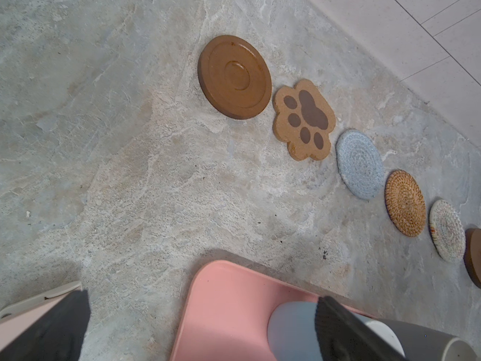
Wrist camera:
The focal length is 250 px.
- tool tip to the brown wooden coaster at (232,70): 0.288 metres.
- required lateral move for the patterned coaster at (359,162): Right.
- the patterned coaster at (359,162) forward distance from tips along the approach axis: 0.292 metres.
